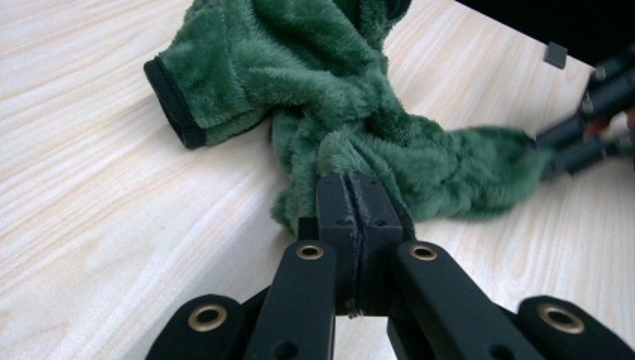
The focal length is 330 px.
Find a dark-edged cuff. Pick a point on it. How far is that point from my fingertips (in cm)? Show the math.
Where the fingertips would meet: pixel (345, 201), depth: about 11.4 cm
Dark-edged cuff: pixel (175, 101), depth: about 16.9 cm
Forward = object depth - fingertip depth = 16.9 - 11.4 = 5.5 cm
Right of the fingertips: about -8.4 cm
Down from the fingertips: about -4.9 cm
Total distance = sqrt(forward^2 + right^2 + down^2) = sqrt(5.5^2 + (-8.4)^2 + (-4.9)^2) = 11.2 cm
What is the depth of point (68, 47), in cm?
21.9
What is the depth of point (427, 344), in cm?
6.4
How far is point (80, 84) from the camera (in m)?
0.203
